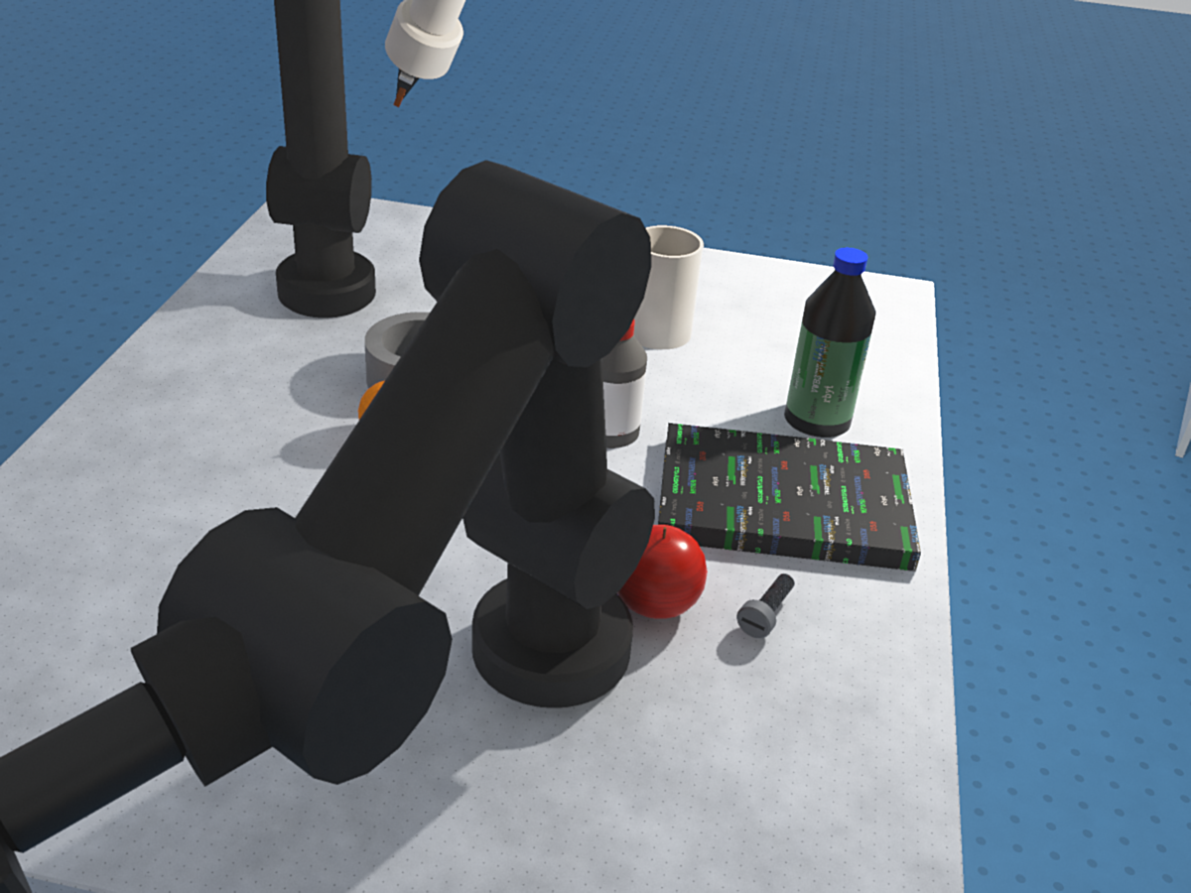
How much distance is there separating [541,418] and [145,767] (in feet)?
1.07

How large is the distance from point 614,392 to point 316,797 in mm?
474

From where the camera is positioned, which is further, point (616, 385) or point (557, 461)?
point (616, 385)

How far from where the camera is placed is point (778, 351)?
1.37 m

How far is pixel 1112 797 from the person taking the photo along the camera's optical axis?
1.75 metres

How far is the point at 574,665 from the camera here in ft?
3.00

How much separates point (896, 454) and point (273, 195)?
0.68 m

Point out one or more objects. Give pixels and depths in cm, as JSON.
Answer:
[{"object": "bottle", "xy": [832, 349], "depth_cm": 117.9}, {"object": "bolt", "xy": [764, 608], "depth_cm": 98.6}]

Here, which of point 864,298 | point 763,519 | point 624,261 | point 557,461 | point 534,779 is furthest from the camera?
point 864,298

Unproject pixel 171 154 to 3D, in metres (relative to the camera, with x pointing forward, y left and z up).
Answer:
(3.290, 1.119, 0.771)

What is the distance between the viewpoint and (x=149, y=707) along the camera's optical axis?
1.792 feet

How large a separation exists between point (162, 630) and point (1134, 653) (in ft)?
5.84

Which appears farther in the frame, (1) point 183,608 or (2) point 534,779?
(2) point 534,779

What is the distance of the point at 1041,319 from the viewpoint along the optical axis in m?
2.87

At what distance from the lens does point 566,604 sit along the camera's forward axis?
35.29 inches

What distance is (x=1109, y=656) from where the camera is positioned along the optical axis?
77.92 inches

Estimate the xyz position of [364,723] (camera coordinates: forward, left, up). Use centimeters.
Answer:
(57.0, 10.5, -12.7)

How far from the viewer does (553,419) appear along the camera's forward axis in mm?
781
